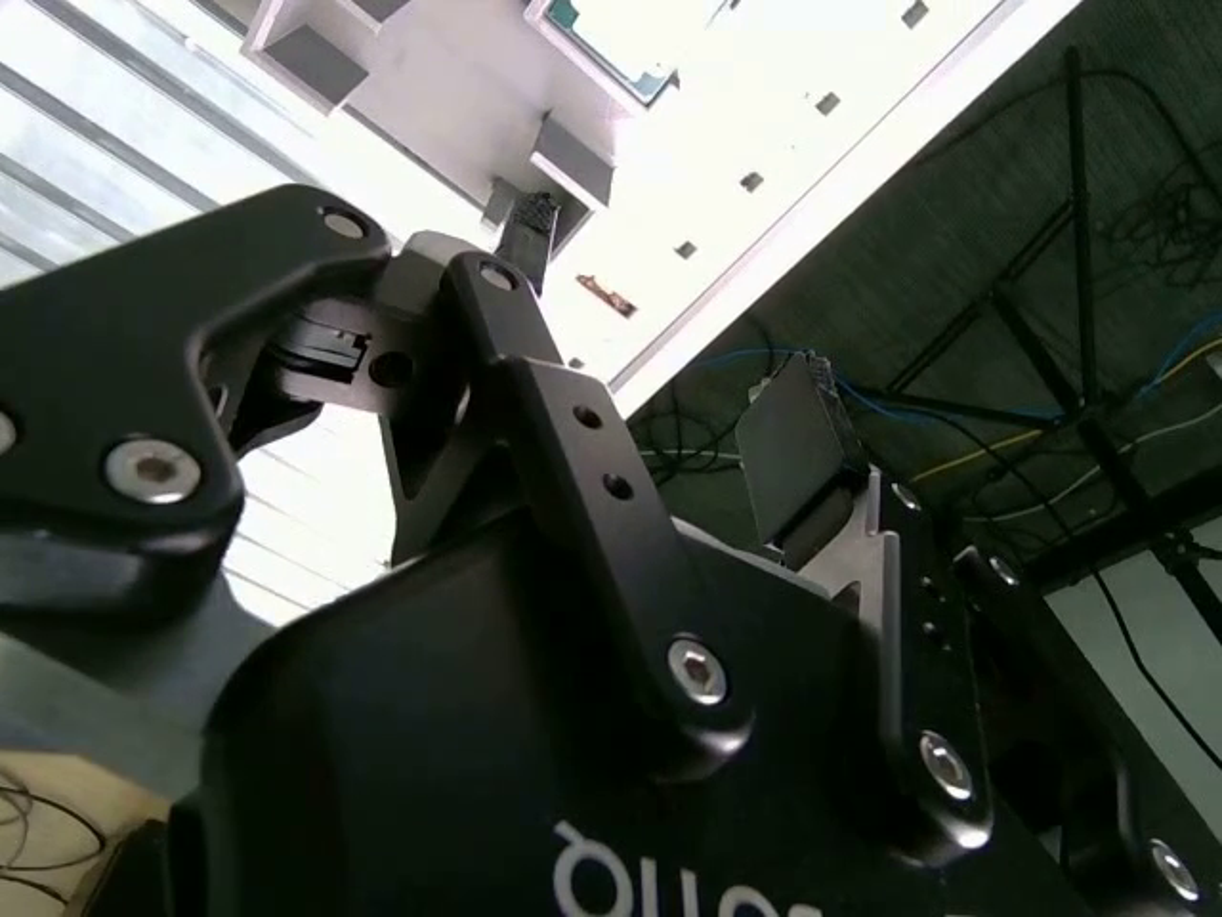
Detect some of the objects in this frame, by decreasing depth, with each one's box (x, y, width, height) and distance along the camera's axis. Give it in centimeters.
black metal stand: [863, 48, 359, 594]; 94.2 cm
gray block: [531, 115, 84, 95]; 27.5 cm
gray block: [263, 25, 106, 80]; 26.2 cm

